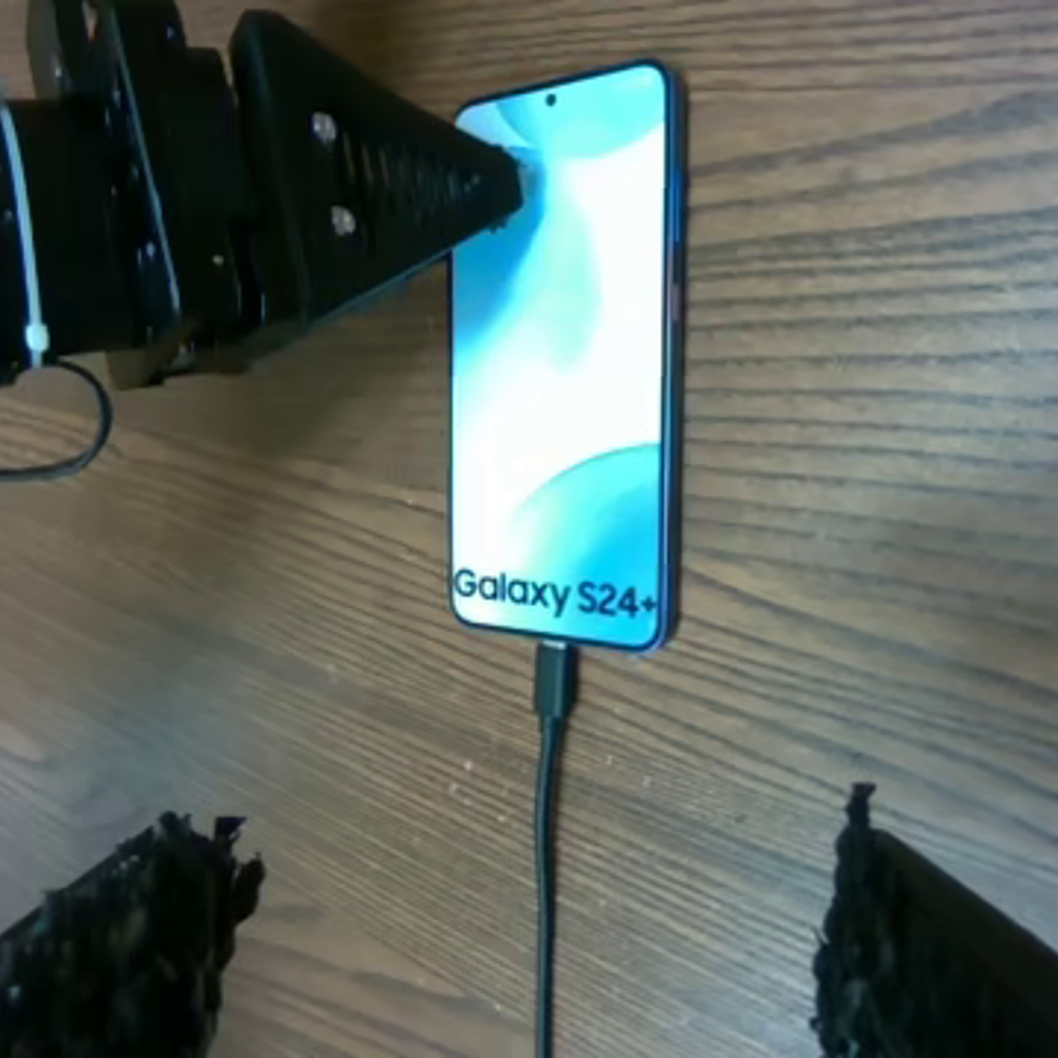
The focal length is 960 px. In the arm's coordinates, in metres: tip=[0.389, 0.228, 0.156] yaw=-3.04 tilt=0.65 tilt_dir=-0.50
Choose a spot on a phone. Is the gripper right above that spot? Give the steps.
Phone: pixel (565, 280)
Where the gripper would land: (897, 623)
Offset right in the image ≈ -0.089 m
Offset up in the image ≈ 0.090 m
Image right, in the arm's axes = (cos(yaw), sin(yaw)) = (cos(-3.04), sin(-3.04)) = (-0.995, -0.101)
Image up, in the arm's axes = (-sin(yaw), cos(yaw)) = (0.101, -0.995)
Move = offset right × image right + offset up × image up = -0.089 × (-0.995, -0.101) + 0.090 × (0.101, -0.995) = (0.098, -0.081) m
New position = tip + move = (0.389, 0.228) + (0.098, -0.081) = (0.487, 0.147) m
Length of the move = √(0.098² + (-0.081)²) = 0.127 m
Lined up (within 0.02 m)? 0.127 ≥ 0.02, so no
